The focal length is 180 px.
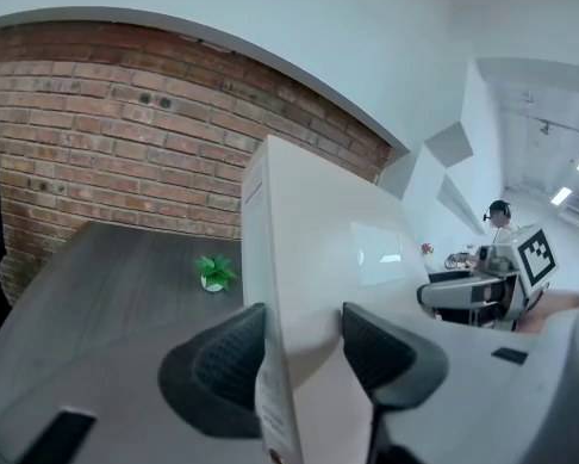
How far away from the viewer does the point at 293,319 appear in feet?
0.300

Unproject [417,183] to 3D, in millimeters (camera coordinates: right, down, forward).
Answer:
(690, -255, 809)

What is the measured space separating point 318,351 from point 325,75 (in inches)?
27.39

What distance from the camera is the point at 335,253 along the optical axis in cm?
11.3

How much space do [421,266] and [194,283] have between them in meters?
0.507

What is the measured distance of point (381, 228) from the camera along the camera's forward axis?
0.141 meters

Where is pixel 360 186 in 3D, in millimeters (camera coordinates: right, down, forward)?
(59, -37, 139)

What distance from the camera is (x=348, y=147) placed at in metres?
0.772

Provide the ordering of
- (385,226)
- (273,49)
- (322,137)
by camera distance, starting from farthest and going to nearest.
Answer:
(322,137) → (273,49) → (385,226)

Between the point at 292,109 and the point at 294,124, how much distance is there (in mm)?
61

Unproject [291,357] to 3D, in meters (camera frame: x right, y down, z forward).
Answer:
(0.000, 0.065, 0.084)

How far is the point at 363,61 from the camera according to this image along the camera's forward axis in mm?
468

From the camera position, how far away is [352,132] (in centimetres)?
74.3

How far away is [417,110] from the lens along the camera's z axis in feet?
2.188

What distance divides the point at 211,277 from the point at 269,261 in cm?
37.6

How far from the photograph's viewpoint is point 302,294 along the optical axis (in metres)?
0.098

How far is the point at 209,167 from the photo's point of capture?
0.588m

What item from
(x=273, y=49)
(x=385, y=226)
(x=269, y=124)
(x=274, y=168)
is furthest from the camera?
(x=269, y=124)

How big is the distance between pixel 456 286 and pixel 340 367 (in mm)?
157

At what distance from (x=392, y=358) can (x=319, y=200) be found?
9.4 cm

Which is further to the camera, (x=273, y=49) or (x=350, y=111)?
(x=350, y=111)

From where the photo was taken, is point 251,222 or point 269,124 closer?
point 251,222

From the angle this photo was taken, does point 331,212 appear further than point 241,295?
No
